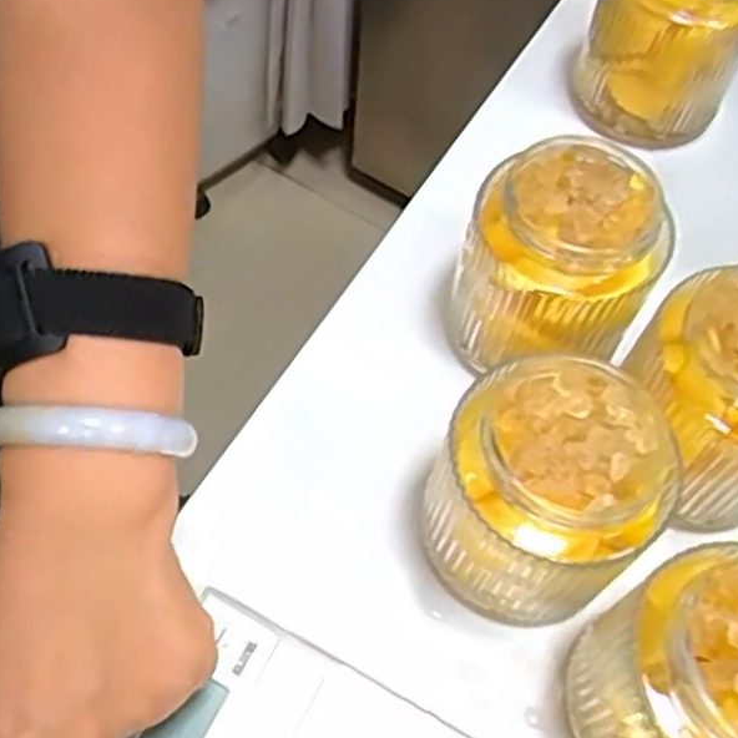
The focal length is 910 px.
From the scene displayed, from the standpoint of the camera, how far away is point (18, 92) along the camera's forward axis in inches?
10.61

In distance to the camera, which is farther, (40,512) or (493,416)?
(493,416)

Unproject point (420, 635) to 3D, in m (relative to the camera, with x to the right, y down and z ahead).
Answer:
(0.022, 0.118, 0.418)

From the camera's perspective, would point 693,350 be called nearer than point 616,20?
Yes

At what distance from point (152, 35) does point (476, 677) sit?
0.962ft

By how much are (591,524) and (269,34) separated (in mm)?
1213

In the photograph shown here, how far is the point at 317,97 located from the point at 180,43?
1.15 m

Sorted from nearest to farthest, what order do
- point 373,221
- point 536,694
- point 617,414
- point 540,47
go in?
point 617,414 < point 536,694 < point 540,47 < point 373,221

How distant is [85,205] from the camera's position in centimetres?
27.3

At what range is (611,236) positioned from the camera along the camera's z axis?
15.60 inches

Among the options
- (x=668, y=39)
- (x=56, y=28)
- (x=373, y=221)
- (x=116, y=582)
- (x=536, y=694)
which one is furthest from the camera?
(x=373, y=221)

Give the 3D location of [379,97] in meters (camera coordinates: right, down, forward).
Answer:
(0.016, -0.430, 1.429)

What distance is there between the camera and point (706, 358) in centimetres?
36.8

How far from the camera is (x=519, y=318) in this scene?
1.411 feet

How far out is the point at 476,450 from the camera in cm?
35.4

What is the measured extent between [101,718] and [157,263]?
0.15 meters

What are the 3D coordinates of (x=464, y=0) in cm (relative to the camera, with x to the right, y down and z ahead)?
(12.6, -48.8, 119.6)

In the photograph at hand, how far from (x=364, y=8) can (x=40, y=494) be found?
1.19 m

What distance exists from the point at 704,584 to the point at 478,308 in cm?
15.5

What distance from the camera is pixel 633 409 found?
0.35 m

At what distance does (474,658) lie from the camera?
0.41 m

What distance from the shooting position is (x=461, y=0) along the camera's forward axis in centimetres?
119.7

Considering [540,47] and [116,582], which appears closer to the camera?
[116,582]
